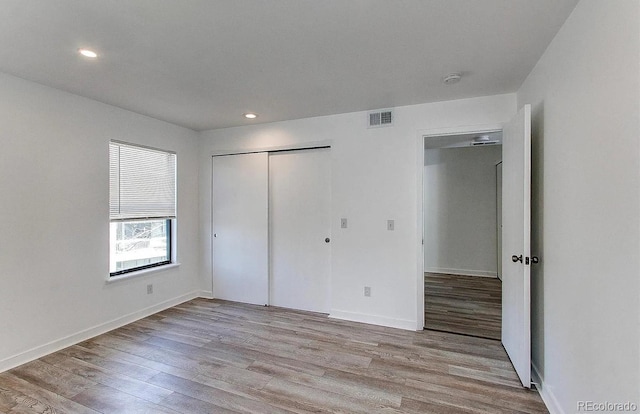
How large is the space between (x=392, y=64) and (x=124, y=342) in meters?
3.61

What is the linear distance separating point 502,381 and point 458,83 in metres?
2.51

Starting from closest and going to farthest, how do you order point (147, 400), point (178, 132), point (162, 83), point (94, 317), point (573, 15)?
point (573, 15)
point (147, 400)
point (162, 83)
point (94, 317)
point (178, 132)

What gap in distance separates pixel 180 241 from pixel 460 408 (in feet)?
12.4

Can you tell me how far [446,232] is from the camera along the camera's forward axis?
6160 millimetres

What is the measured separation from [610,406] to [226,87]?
3.30 m

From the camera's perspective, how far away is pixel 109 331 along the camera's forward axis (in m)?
3.30

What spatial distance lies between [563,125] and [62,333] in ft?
14.7

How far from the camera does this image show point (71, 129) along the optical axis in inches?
118

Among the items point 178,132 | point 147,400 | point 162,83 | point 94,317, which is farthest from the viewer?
point 178,132

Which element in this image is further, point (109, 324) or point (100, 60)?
point (109, 324)

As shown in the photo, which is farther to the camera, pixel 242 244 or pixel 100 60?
pixel 242 244

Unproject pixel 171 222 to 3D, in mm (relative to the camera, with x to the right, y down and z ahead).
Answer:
(-2078, 217, 4227)

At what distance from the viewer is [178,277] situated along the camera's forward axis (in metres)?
4.26

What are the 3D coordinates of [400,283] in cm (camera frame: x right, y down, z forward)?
(91, 86, 340)

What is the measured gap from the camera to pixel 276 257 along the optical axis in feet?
13.7

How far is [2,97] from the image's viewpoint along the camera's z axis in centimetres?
250

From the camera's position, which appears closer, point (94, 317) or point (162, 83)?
point (162, 83)

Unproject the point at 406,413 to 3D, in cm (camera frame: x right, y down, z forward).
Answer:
(57, 136, 199)

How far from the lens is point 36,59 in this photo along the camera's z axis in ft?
7.43

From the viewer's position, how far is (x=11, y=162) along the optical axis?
2.56 metres

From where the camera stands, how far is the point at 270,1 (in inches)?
63.5

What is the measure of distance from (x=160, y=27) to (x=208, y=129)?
271cm
